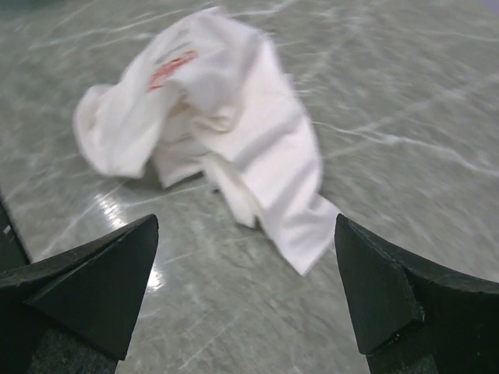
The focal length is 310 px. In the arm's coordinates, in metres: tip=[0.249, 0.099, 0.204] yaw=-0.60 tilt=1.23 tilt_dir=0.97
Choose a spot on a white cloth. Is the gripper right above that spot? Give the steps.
White cloth: at (205, 101)
Spot straight below the gripper: (253, 265)
Gap right in the picture ≈ -0.049 m
Gap up in the picture ≈ 0.155 m
Picture right, in the arm's axes = (cos(yaw), sin(yaw)) = (cos(-0.60), sin(-0.60)) = (0.825, -0.565)
Picture up, in the arm's axes = (-sin(yaw), cos(yaw)) = (0.565, 0.825)
Move = gap right × picture right + gap up × picture up = -0.049 × (0.825, -0.565) + 0.155 × (0.565, 0.825) = (0.047, 0.156) m
New position = tip + move = (0.249, 0.099) + (0.047, 0.156) = (0.296, 0.255) m
Distance to move = √(0.047² + 0.156²) = 0.163 m
Lined up (within 0.02 m)? 0.163 ≥ 0.02, so no
